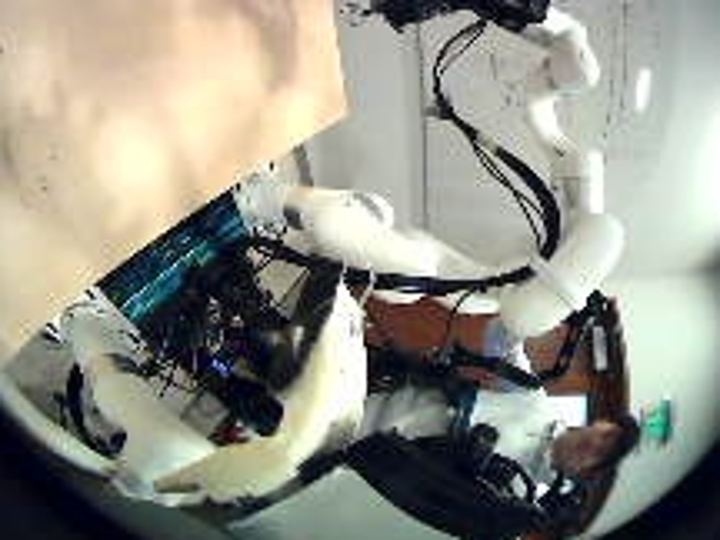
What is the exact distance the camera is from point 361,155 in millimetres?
1287

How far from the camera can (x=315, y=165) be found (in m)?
1.482

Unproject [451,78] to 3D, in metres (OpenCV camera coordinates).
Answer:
(0.396, -0.747, 0.787)

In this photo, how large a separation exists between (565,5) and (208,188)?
1259mm

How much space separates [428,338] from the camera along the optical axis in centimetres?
168.6

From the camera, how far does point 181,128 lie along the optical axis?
0.308 m

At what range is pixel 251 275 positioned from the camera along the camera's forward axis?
2.144ft

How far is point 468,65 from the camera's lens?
0.717 metres

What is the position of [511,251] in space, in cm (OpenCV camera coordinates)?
(86.8, -3.6, 138.6)

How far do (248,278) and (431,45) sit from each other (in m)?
1.082

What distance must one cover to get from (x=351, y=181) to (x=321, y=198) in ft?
3.567

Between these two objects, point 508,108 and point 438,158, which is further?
point 438,158

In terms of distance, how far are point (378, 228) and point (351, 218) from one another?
0.044 meters

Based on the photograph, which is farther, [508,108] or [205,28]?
[508,108]

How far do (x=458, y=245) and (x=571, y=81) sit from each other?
1.322 meters

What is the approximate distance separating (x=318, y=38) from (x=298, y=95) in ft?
0.602

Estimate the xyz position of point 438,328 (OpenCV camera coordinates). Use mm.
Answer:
(490, 405, 1720)

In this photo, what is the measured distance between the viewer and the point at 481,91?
78.3 cm

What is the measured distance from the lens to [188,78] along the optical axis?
27.0 centimetres

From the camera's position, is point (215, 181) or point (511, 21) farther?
point (215, 181)

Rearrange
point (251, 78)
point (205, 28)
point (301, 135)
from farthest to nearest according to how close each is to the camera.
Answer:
point (301, 135) → point (251, 78) → point (205, 28)

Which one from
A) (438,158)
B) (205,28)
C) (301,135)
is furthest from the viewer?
(438,158)

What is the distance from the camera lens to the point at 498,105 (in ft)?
2.621
